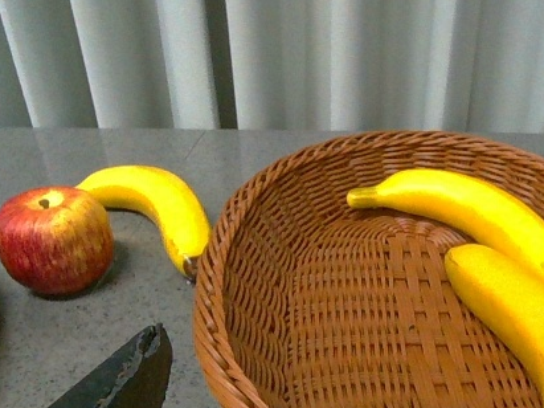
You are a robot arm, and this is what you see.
Counting sideways only, which of the apple or the yellow banana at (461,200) sits farther from the left side of the frame?
(A) the apple (B) the yellow banana
Answer: (B)
If this photo were printed across a two-page spread, which page would the apple be on, left or right?
(A) left (B) right
Answer: (A)
Panning which way, left or right, would be a mistake if you want the yellow banana centred in the shot?
(A) right (B) left
Answer: (B)
